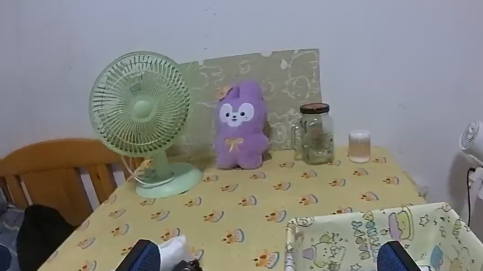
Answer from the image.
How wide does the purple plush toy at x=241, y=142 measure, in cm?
about 11.7 centimetres
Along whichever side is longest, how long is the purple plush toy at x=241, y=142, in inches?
about 8.9 inches
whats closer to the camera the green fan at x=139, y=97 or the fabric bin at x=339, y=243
the fabric bin
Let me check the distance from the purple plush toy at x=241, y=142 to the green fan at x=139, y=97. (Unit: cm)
about 27.5 centimetres
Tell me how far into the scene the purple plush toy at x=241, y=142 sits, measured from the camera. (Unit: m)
about 0.678 metres
